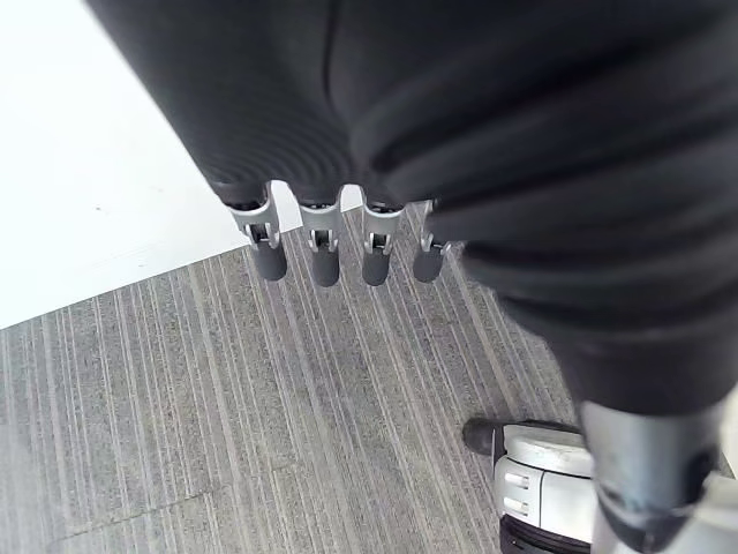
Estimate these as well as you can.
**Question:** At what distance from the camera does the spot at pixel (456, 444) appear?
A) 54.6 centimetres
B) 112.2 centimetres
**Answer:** A

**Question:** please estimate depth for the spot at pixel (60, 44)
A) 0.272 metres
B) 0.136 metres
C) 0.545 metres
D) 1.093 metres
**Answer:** A

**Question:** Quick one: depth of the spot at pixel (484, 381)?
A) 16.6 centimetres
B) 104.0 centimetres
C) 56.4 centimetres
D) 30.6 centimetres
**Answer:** C

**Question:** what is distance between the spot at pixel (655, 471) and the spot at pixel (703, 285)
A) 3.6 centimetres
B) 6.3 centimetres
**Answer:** B

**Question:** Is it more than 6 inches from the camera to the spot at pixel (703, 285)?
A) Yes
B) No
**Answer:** B

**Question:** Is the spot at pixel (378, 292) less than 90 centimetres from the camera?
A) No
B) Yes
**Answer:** B

